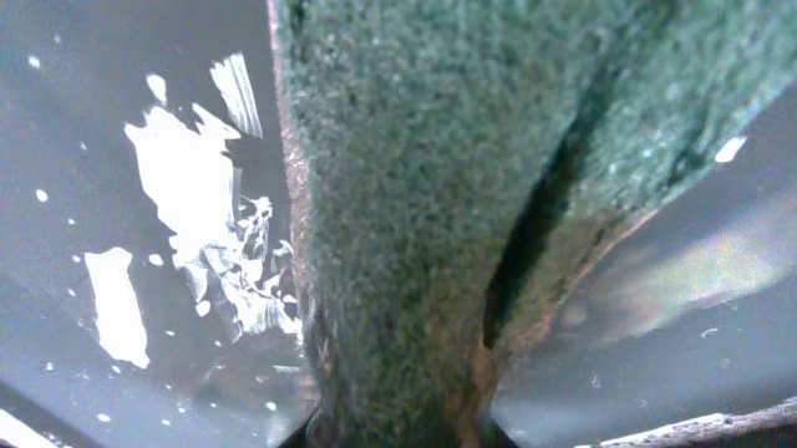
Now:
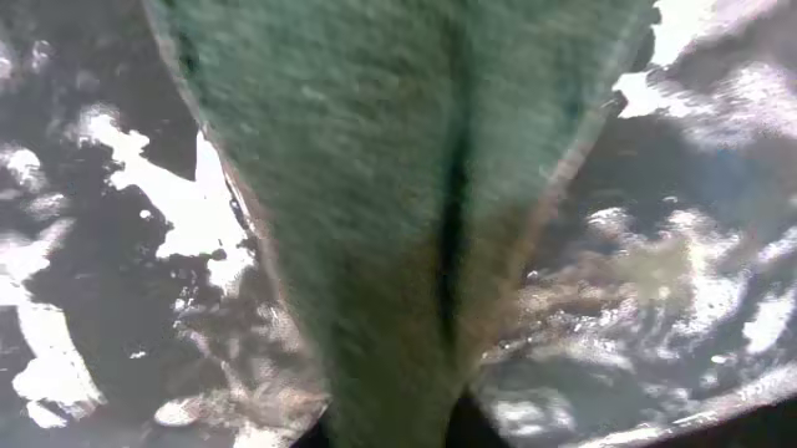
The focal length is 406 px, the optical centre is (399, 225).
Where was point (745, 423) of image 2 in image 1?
out of view
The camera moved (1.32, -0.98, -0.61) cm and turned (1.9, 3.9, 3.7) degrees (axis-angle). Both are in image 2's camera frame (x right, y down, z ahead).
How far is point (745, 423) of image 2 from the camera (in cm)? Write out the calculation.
Same point in image 1: out of view, so can't triangulate
Depth by eye ≈ 9.4 cm
